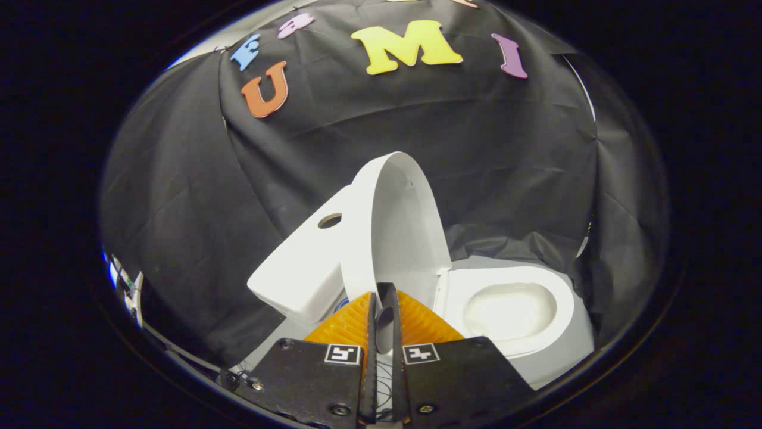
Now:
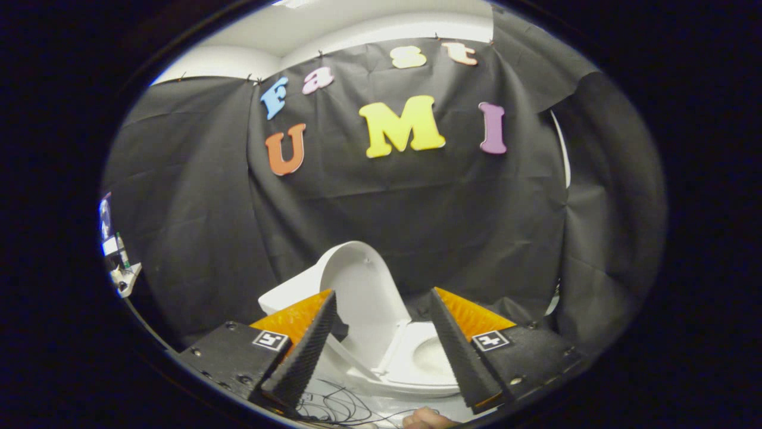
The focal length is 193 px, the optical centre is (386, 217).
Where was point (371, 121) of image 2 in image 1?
[367, 42]
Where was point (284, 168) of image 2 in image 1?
[266, 108]
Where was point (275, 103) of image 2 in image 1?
[248, 55]
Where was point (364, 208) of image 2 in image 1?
[371, 132]
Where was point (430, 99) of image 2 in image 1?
[435, 23]
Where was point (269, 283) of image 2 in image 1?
[274, 240]
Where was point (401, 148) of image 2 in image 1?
[410, 63]
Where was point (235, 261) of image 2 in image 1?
[231, 227]
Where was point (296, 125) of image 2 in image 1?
[274, 65]
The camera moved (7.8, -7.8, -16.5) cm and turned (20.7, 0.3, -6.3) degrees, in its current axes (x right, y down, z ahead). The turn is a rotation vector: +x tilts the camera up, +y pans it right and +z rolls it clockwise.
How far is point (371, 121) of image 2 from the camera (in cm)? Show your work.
Match in image 1: (367, 42)
Lens distortion: too large to triangulate
Depth by eye ~ 85.5 cm
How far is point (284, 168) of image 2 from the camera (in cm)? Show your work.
Match in image 1: (266, 108)
Lens distortion: too large to triangulate
Depth by eye ~ 103.0 cm
